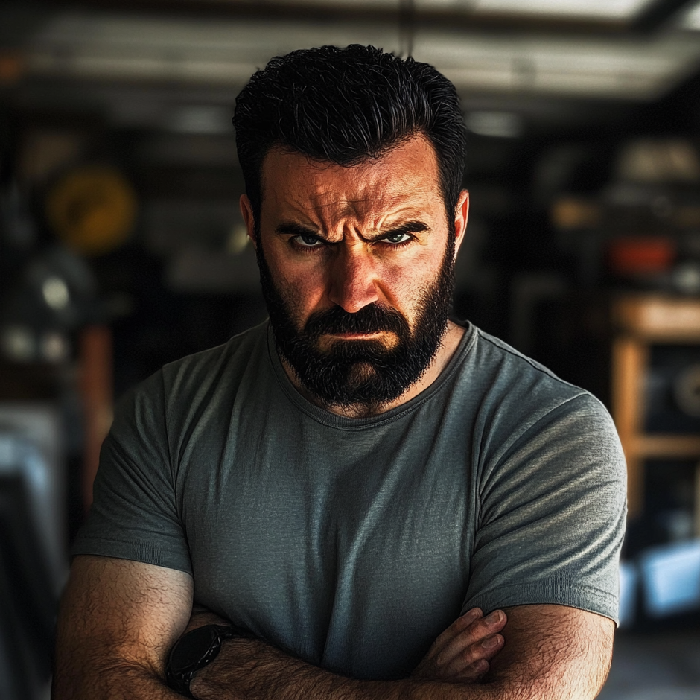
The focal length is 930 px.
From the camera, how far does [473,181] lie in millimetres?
5249

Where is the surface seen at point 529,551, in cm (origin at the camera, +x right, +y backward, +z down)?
(21, -109, 24)

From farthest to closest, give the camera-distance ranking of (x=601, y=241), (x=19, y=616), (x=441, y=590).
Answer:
(x=601, y=241) > (x=19, y=616) > (x=441, y=590)

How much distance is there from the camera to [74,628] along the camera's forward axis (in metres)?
1.15

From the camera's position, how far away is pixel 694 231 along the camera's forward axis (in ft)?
14.7

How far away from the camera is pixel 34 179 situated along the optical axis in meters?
4.48

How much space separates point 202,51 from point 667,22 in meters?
2.00

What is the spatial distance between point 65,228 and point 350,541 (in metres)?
3.68

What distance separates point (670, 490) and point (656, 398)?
0.44 m

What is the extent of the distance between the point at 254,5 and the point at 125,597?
296 centimetres

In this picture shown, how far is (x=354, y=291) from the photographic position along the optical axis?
43.4 inches

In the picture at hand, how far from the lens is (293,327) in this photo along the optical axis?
1.17 metres

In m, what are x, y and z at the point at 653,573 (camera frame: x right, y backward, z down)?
(1.24, -3.79, 0.91)

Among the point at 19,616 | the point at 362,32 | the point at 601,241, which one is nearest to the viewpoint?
the point at 19,616

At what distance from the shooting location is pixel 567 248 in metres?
4.81

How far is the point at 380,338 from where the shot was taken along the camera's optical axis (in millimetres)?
1138

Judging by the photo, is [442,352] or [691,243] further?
[691,243]

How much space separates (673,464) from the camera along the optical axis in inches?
163

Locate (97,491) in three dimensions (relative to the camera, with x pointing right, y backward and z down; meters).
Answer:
(-0.34, -1.24, 0.19)

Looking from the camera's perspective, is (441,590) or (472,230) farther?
(472,230)

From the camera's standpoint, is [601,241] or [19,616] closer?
[19,616]

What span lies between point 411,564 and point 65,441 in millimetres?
2893

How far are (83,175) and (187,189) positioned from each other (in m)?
0.69
